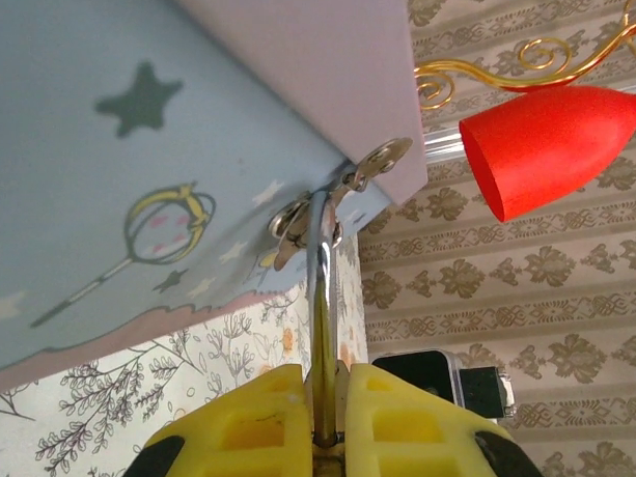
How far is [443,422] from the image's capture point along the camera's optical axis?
0.227 ft

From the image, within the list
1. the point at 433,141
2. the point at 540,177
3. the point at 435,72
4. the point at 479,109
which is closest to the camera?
the point at 540,177

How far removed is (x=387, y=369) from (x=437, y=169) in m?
0.620

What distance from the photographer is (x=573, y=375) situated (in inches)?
22.13

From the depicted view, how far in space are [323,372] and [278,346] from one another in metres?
0.241

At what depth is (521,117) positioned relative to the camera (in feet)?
0.878

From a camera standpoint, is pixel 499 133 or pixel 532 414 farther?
pixel 532 414

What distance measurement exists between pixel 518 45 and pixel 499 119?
393mm

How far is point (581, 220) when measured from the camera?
63.9 centimetres

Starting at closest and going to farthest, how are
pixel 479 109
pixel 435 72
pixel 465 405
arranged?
pixel 465 405, pixel 435 72, pixel 479 109

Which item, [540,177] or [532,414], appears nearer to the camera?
[540,177]

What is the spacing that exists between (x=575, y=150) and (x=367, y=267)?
48.5cm

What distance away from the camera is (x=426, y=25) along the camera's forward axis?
549mm

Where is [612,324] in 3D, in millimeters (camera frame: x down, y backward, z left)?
(123, -572, -425)

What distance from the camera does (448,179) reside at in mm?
741

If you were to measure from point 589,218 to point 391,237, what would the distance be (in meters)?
0.318

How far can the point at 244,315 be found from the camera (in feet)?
0.865

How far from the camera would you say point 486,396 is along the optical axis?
0.606ft

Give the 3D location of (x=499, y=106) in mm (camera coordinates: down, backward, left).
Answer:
(-94, -284, -129)

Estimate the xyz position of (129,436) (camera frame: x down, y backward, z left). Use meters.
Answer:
(0.077, -0.157, 0.074)

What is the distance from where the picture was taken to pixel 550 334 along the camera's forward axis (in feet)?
1.940

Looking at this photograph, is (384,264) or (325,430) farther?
(384,264)

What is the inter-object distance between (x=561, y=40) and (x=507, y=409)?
580 mm
